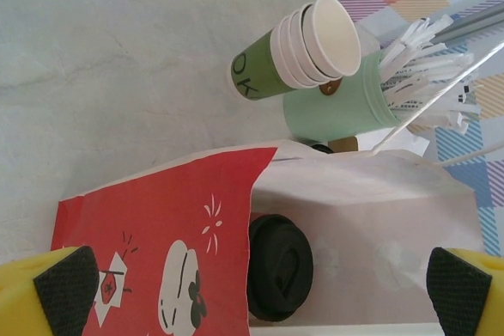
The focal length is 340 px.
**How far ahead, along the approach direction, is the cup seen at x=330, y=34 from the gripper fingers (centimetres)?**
30.7

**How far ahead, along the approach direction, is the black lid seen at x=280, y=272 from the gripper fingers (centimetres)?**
13.4

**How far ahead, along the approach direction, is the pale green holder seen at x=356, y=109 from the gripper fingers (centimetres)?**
34.0

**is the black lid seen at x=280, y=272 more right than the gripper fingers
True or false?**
True.

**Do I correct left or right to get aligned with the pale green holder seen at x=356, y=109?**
right

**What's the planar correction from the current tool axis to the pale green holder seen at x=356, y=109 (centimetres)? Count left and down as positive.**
[-12.6, 8.5]

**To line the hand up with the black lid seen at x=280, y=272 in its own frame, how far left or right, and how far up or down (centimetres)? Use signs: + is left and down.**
[-1.7, 15.1]

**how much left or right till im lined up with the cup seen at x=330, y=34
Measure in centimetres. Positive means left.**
-7.6

